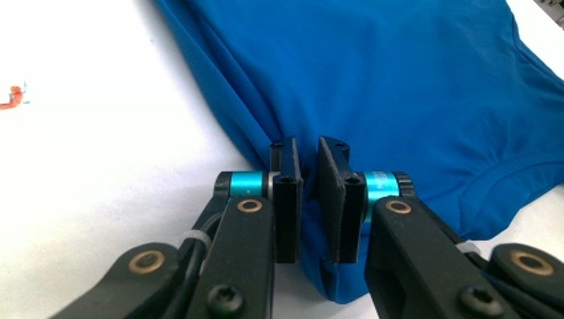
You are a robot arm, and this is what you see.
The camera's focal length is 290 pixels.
### distance from camera to pixel (x=298, y=81)? Tell me briefly.
13.3 cm from the camera.

### Can you estimate how far pixel (x=310, y=137) is from pixel (x=503, y=93)? Answer in a sentence.
It's about 19.4 cm.

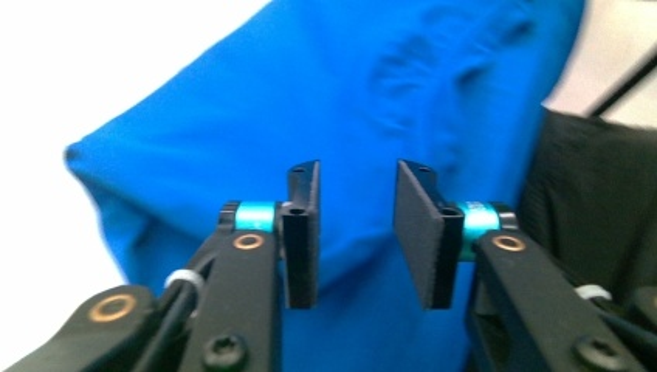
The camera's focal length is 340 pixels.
### distance from camera to pixel (x=355, y=253)? Tell me briefly.
12.9 cm from the camera.

### Can you estimate how far pixel (x=82, y=134) is from pixel (x=233, y=228)? Answer in a sentence.
It's about 15.6 cm.

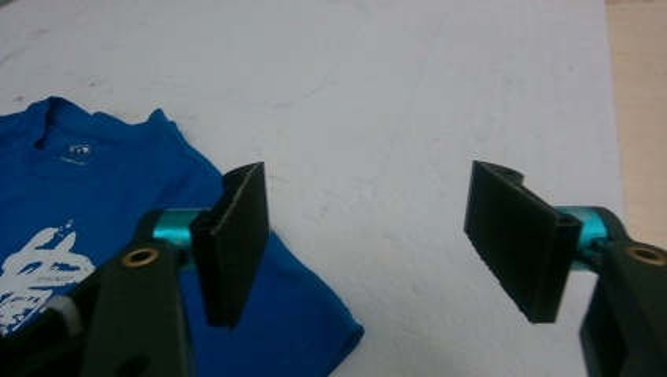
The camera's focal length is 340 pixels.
### distance from camera to pixel (x=96, y=85)? Tell me briefly.
32.4 cm from the camera.

### Can you estimate how far pixel (x=648, y=204) is from pixel (x=139, y=165)? Answer in a sentence.
It's about 29.4 cm.

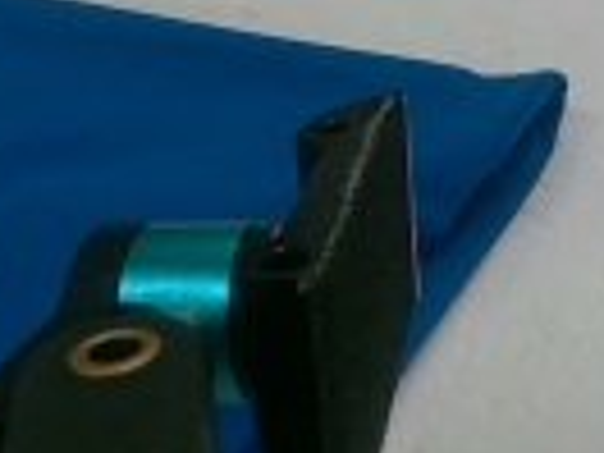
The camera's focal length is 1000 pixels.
### distance from camera to pixel (x=327, y=276)? Tell me briefly.
8.1 cm from the camera.

### Can you estimate how far pixel (x=144, y=189) is from pixel (x=327, y=276)? Answer in a sentence.
It's about 16.0 cm.

